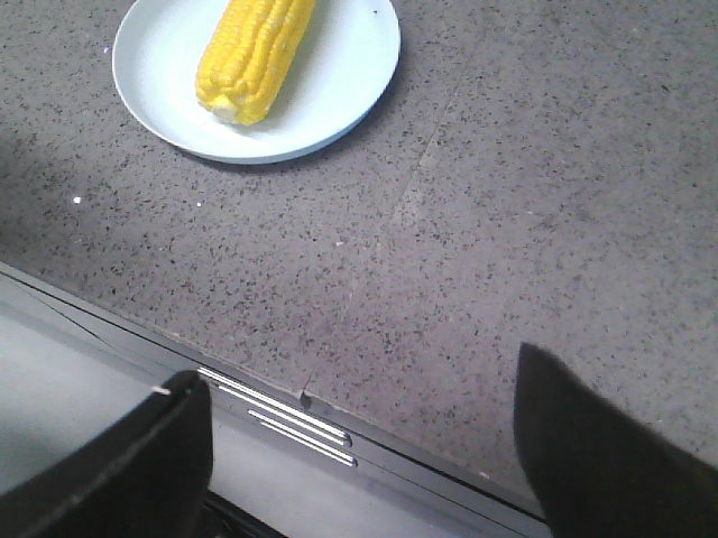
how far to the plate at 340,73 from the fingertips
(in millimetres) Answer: About 293 millimetres
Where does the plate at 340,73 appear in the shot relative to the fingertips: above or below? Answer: Above
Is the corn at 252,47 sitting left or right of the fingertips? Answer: Left
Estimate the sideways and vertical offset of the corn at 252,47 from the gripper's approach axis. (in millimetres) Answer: Left by 63 millimetres, up by 71 millimetres
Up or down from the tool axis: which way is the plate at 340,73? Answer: Up
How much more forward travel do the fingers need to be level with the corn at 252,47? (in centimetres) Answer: About 23.9 centimetres
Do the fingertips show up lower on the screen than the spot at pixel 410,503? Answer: No
